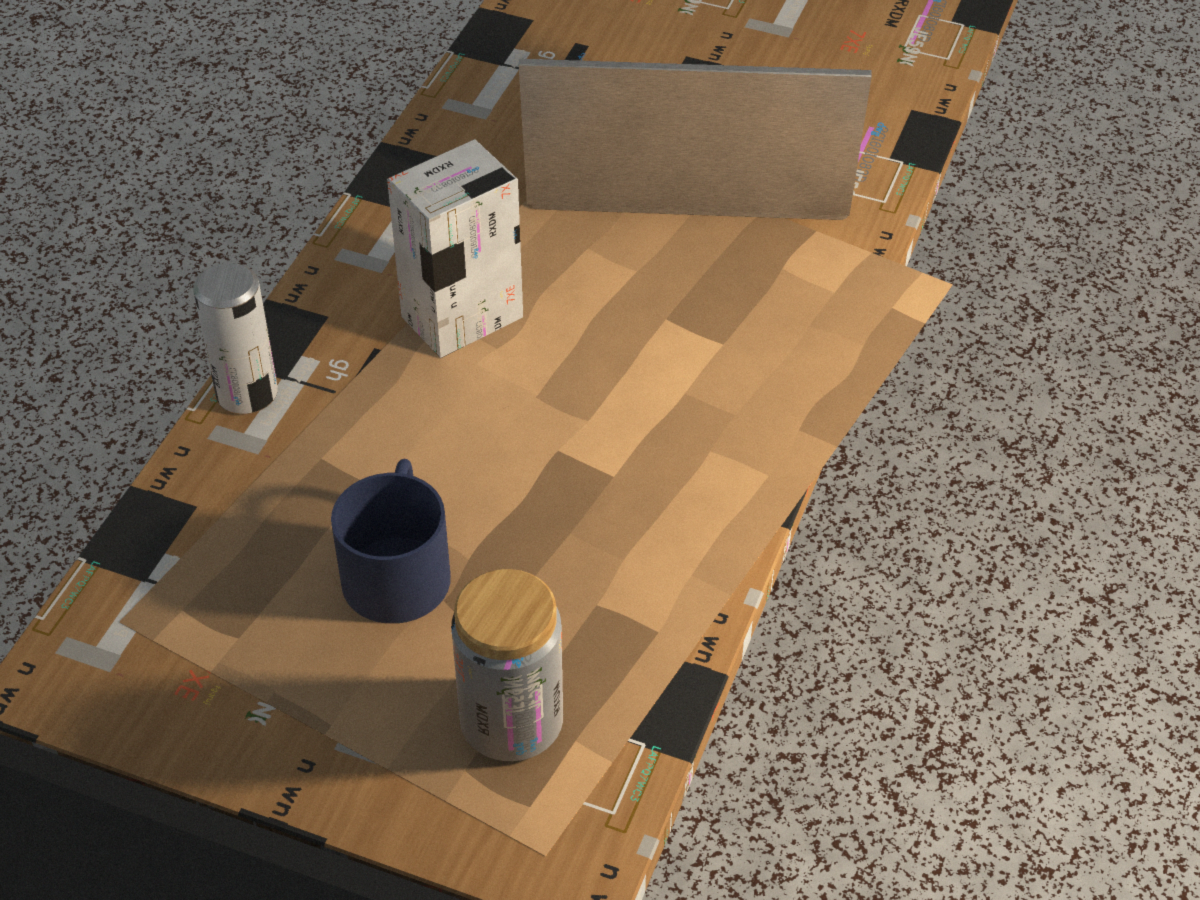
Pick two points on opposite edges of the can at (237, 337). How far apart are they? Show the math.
Real size ≈ 5.1 cm
Opposite edges: (205, 344), (267, 332)
Apparent size = √((267 − 205)² + (344 − 332)²) = 63 px
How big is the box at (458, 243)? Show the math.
Real size ≈ 17.5 cm
Opposite edges: (449, 151), (469, 343)
Apparent size = √((469 − 449)² + (343 − 151)²) = 193 px
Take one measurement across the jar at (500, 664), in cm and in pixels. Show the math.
Real size ≈ 7.4 cm
Opposite edges: (455, 667), (561, 662)
Apparent size = √((561 − 455)² + (667 − 662)²) = 106 px
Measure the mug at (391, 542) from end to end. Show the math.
Real size ≈ 11.7 cm
Opposite edges: (381, 474), (404, 622)
Apparent size = √((404 − 381)² + (622 − 474)²) = 150 px
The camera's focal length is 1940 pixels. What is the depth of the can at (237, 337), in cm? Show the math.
Distance from the camera = focal length × real size ÷ apparent size = 1940 × 5.1 ÷ 63 = 157.0 cm
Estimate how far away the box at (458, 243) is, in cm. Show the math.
Distance from the camera = focal length × real size ÷ apparent size = 1940 × 17.5 ÷ 193 = 175.9 cm
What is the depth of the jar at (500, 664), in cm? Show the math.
Distance from the camera = focal length × real size ÷ apparent size = 1940 × 7.4 ÷ 106 = 135.4 cm
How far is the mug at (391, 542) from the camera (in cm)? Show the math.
Distance from the camera = focal length × real size ÷ apparent size = 1940 × 11.7 ÷ 150 = 151.3 cm
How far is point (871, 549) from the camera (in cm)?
254.0
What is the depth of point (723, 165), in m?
1.769
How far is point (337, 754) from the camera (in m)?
1.434
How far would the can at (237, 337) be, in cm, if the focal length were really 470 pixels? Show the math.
Distance from the camera = focal length × real size ÷ apparent size = 470 × 5.1 ÷ 63 = 38.0 cm
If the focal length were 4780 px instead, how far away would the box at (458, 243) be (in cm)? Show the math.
Distance from the camera = focal length × real size ÷ apparent size = 4780 × 17.5 ÷ 193 = 433.4 cm
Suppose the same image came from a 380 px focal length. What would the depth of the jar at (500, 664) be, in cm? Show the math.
Distance from the camera = focal length × real size ÷ apparent size = 380 × 7.4 ÷ 106 = 26.5 cm
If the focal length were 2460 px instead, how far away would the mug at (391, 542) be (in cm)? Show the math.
Distance from the camera = focal length × real size ÷ apparent size = 2460 × 11.7 ÷ 150 = 191.9 cm
